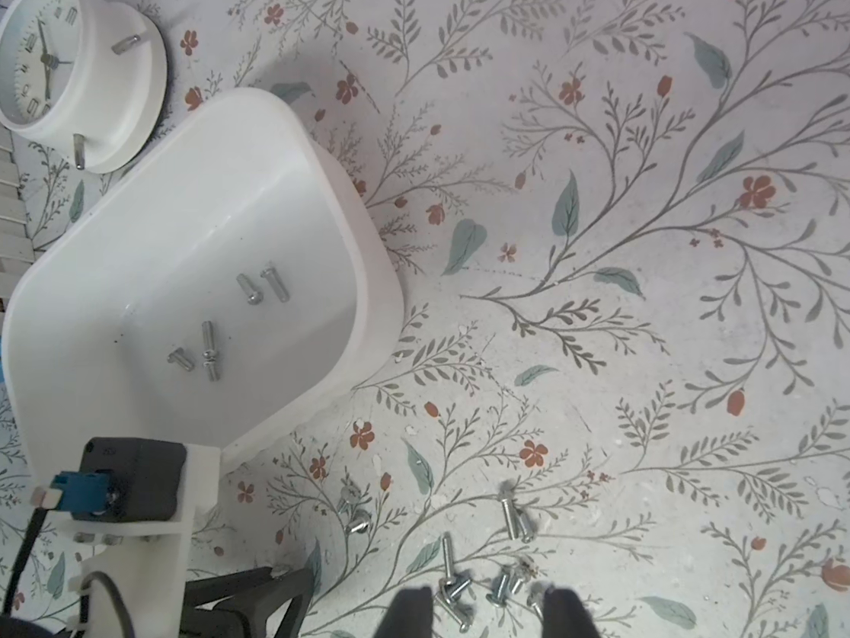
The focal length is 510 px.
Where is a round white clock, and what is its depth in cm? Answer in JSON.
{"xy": [71, 69], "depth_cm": 33.5}
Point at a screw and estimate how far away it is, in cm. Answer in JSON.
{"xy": [209, 327], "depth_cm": 34.6}
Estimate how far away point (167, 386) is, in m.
0.357
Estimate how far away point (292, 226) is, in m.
0.329
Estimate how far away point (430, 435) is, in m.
0.295
